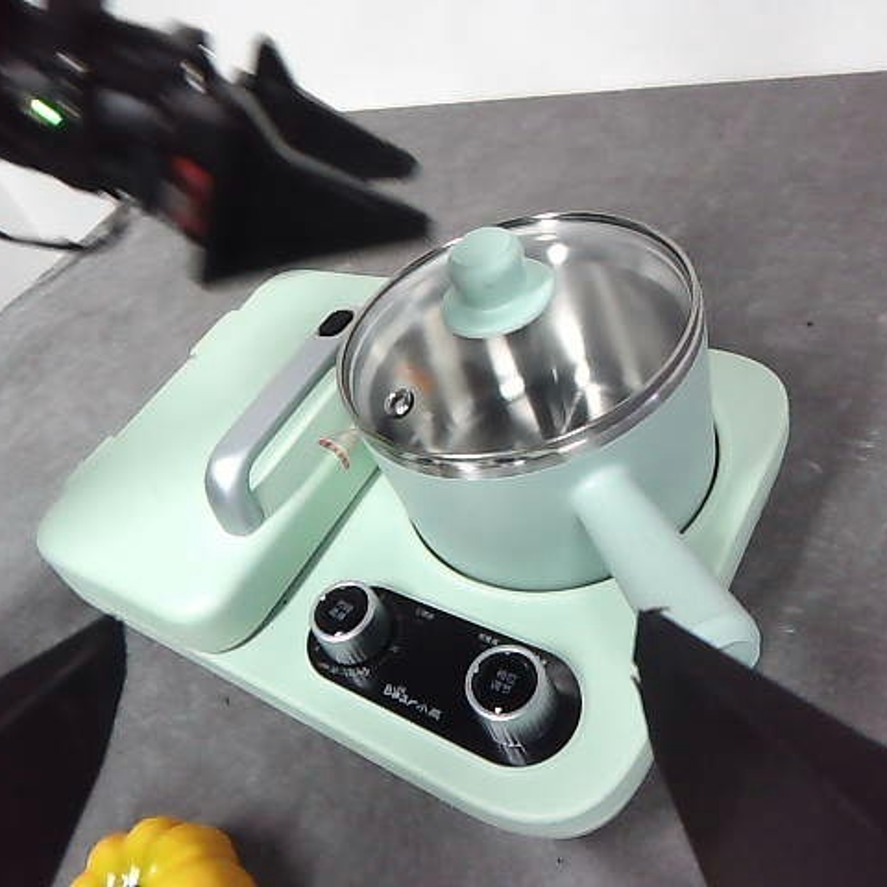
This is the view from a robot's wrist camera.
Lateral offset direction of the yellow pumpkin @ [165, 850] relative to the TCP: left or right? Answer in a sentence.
From the hand's current position, the yellow pumpkin @ [165, 850] is to the left.
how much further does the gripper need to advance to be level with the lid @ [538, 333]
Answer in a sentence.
Depth-wise, along the approach, the lid @ [538, 333] lies in front of the fingers by 23.2 centimetres.
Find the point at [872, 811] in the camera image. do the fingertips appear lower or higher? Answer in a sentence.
In the camera image, the fingertips appear higher than the point at [872, 811].
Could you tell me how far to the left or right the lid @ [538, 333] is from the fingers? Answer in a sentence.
The lateral shift required before the jaws line up with the lid @ [538, 333] is 6.5 centimetres to the right.
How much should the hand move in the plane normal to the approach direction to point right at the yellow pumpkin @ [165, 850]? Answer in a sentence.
To center the yellow pumpkin @ [165, 850] on the tool axis, the gripper moves 9.0 centimetres to the left and 21.7 centimetres down.
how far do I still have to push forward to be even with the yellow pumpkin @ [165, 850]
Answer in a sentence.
The forward offset of the yellow pumpkin @ [165, 850] from the gripper's fingertips along the gripper's pointing direction is 16.2 centimetres.
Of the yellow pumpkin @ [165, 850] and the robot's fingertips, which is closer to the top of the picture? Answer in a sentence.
The robot's fingertips are closer to the top edge than the yellow pumpkin @ [165, 850].
